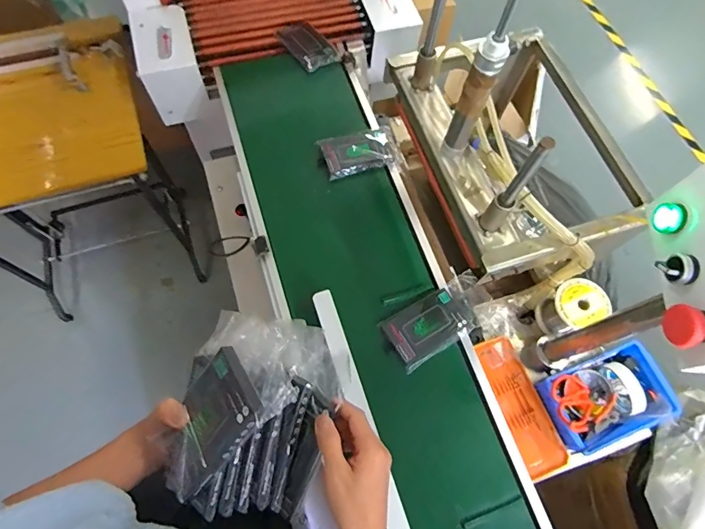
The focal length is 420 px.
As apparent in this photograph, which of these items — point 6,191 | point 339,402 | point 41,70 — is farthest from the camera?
point 41,70

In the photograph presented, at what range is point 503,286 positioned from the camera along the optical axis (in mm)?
839

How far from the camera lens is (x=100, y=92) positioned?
3.031 ft

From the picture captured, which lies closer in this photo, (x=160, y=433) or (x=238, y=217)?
(x=160, y=433)

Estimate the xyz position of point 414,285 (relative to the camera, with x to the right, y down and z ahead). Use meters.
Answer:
(0.111, 0.038, 0.751)

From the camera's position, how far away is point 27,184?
33.40 inches

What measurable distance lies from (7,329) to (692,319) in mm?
1802

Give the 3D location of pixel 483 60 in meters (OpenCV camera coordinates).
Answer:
(0.146, -0.228, 0.470)

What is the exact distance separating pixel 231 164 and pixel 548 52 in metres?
0.632

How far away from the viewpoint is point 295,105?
105.1cm

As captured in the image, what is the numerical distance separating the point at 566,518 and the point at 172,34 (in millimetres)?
1427

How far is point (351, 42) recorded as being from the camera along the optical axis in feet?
3.159

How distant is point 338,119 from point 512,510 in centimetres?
88.7

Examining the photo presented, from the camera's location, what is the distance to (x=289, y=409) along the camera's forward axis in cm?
43.5

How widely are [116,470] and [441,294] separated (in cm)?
52.4

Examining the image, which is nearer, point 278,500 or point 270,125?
point 278,500

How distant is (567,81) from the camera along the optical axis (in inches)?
27.76

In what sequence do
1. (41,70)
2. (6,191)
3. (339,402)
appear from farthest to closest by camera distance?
(41,70) → (6,191) → (339,402)

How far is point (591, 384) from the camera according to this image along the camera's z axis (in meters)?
0.752

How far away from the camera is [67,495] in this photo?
14.07 inches

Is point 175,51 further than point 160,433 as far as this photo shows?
Yes

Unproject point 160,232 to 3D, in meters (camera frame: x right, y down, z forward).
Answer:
(-0.685, -0.114, 1.499)

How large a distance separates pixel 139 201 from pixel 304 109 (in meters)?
0.771
